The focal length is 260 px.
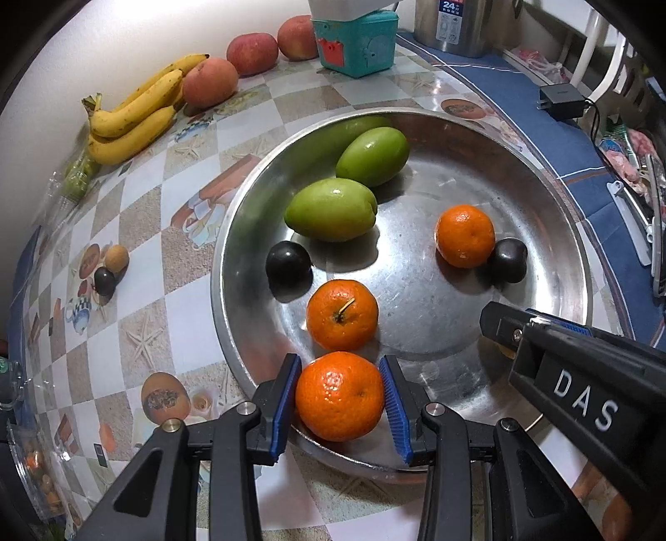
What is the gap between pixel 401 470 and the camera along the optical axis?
9.3cm

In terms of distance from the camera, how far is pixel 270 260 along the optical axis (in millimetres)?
142

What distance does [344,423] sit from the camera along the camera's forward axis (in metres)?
0.091

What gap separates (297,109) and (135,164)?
218 mm

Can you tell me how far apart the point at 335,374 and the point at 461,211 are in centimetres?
10.9

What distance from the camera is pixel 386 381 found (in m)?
0.102

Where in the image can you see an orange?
[339,395]

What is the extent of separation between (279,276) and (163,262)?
0.374 ft

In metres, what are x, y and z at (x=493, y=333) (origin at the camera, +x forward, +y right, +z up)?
(0.108, 0.077, -0.020)

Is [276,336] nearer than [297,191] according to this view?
Yes

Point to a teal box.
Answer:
[356,42]

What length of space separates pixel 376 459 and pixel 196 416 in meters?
0.120

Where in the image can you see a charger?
(562, 100)

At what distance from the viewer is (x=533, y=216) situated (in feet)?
0.459

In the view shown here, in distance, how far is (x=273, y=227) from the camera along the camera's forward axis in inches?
6.20

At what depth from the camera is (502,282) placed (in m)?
0.143

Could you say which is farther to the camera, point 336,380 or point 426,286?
point 426,286

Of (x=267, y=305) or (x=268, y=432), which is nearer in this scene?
(x=268, y=432)

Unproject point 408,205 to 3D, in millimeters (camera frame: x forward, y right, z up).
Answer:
(164, 49, 60)

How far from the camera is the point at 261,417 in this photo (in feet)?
0.248

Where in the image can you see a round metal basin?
(554, 233)
